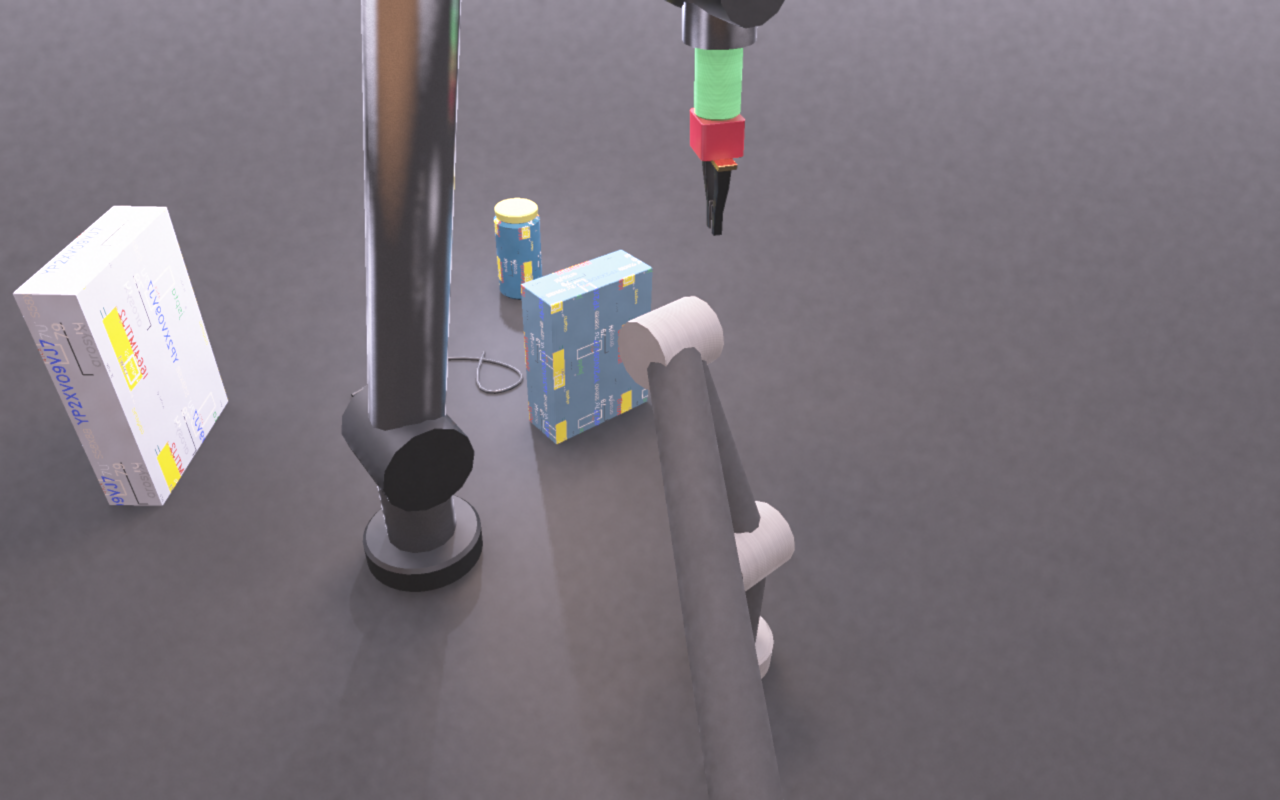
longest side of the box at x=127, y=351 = 11.5 inches
